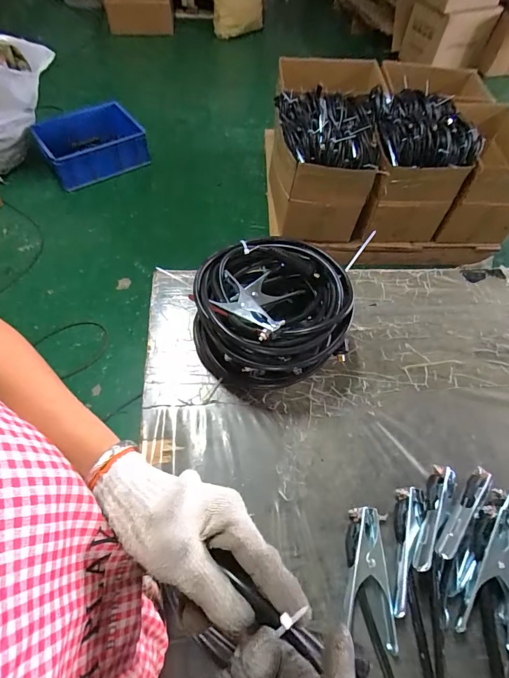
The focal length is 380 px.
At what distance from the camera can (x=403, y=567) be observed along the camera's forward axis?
41.5cm

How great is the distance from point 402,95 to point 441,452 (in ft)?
4.115

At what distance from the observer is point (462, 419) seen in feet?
1.722

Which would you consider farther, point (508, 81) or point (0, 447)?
point (508, 81)

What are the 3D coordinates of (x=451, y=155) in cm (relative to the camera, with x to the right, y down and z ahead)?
(62.8, -58.3, 121.4)

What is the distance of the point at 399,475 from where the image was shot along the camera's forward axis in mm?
480

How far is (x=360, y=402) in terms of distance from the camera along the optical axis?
0.534 meters

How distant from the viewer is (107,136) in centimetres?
192.5

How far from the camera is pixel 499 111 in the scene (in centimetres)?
139.6

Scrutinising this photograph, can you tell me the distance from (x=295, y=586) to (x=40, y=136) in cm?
233.3

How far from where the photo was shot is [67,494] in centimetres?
21.9

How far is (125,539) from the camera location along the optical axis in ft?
0.781

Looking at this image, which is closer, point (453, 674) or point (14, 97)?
point (453, 674)

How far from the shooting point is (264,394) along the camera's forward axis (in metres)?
0.531

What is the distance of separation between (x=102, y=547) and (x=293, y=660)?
13.5 cm

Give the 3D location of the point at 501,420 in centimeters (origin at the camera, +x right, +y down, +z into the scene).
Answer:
(34.8, 11.5, 52.7)

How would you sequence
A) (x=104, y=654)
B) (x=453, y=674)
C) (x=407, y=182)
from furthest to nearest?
(x=407, y=182), (x=453, y=674), (x=104, y=654)

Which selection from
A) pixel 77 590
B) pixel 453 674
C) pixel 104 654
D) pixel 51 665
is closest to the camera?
pixel 51 665

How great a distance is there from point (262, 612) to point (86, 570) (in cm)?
11.4

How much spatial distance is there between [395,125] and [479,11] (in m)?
1.221

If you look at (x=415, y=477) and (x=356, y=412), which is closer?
(x=415, y=477)

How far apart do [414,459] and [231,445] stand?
24.1 centimetres

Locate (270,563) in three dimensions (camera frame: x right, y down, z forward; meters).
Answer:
(0.010, 0.147, 0.244)
